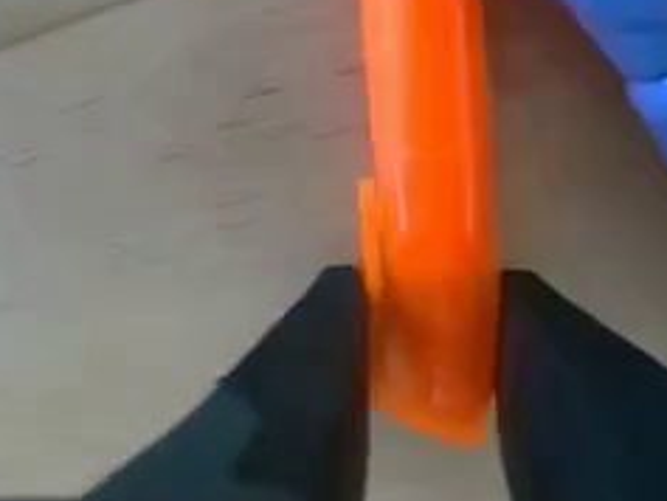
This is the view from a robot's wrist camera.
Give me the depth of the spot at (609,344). 8.5 centimetres.
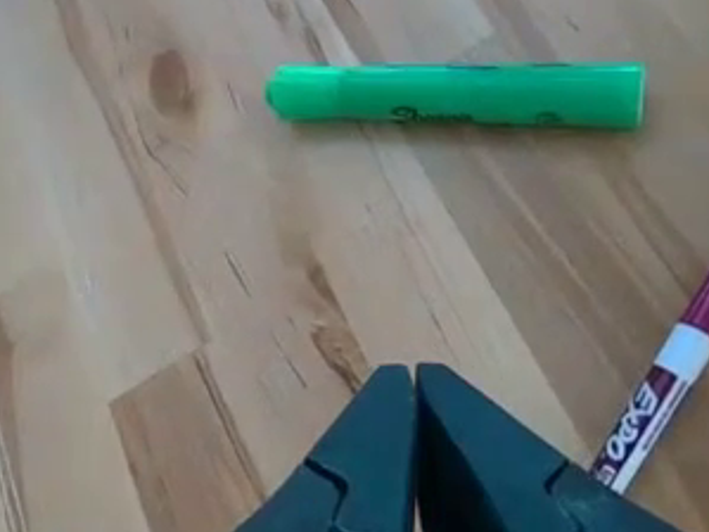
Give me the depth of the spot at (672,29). 23.5 centimetres.
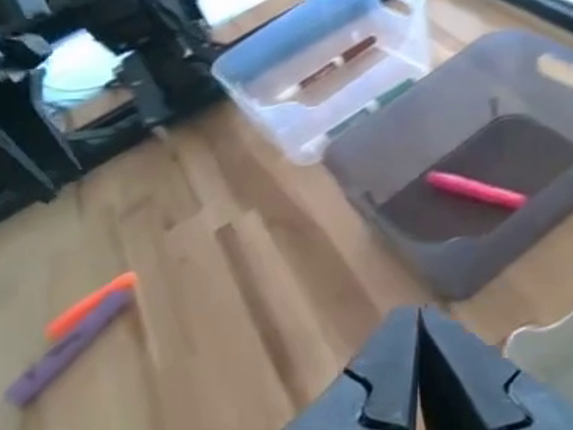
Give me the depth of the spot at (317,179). 49.3 centimetres.
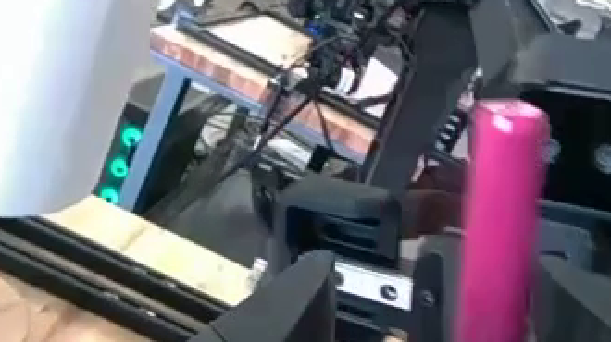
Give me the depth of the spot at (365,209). 20.4 centimetres.
